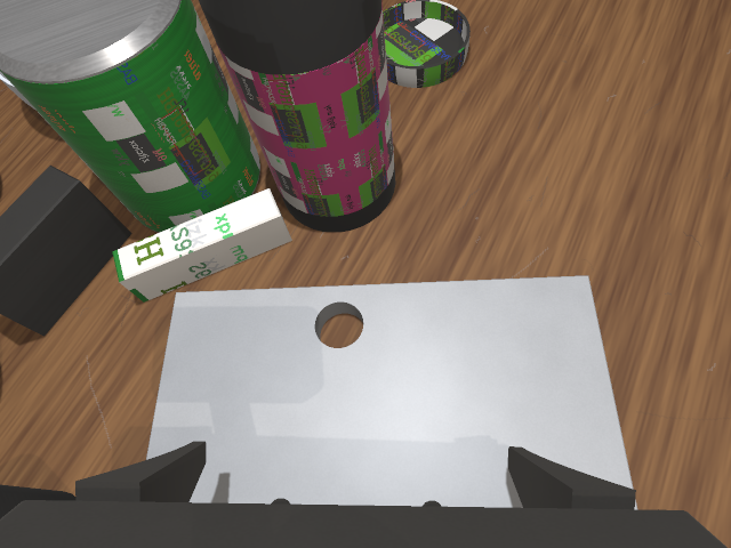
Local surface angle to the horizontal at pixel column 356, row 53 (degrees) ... 89
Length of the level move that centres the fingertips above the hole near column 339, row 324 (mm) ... 58
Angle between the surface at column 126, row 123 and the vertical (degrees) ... 0
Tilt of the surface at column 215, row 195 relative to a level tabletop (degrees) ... 90
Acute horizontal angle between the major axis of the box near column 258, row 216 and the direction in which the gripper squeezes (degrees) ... 24
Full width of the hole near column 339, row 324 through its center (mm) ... 21
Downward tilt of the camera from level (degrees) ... 63
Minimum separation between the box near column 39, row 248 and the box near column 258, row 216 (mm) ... 19
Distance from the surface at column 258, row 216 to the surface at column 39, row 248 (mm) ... 96
